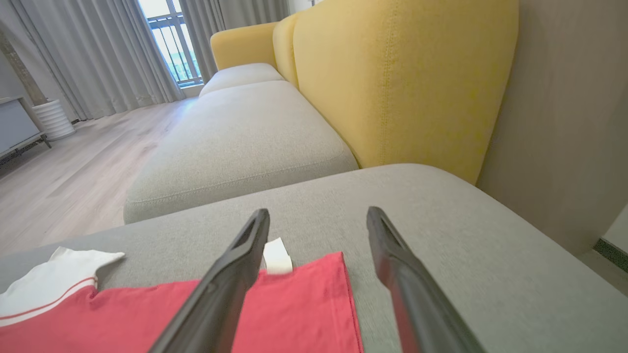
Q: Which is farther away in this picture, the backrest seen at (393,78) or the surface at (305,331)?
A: backrest seen at (393,78)
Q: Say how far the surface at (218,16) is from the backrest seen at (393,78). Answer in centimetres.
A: 329.0
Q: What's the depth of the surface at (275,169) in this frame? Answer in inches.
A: 21.2
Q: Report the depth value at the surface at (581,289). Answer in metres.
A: 0.206
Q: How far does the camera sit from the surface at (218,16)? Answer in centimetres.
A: 280.2
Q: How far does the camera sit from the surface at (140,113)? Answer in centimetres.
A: 281.2
